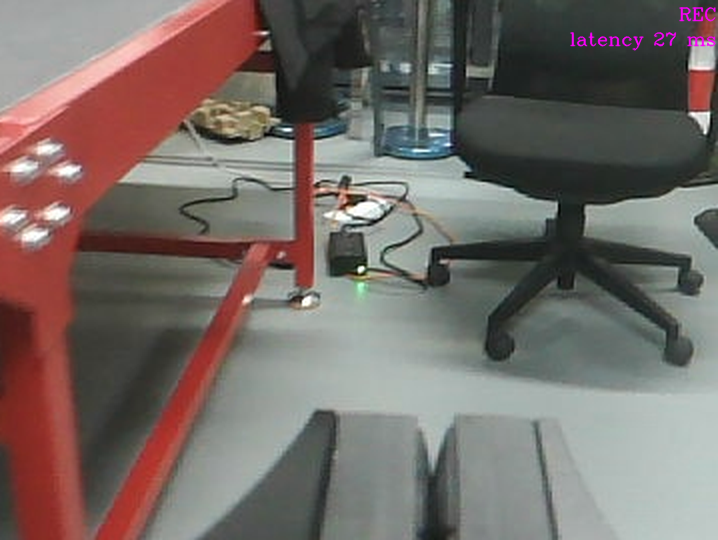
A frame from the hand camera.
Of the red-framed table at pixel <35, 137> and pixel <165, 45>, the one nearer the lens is the red-framed table at pixel <35, 137>.
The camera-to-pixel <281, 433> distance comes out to 1.72 m.
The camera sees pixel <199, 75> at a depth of 1.15 m.
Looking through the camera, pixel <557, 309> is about 2.20 m away.
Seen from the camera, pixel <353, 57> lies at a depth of 1.82 m.
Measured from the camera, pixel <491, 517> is 0.10 m away.
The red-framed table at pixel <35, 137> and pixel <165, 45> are 0.33 m apart.
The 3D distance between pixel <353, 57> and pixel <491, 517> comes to 1.78 m.
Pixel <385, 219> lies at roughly 2.68 m from the camera.
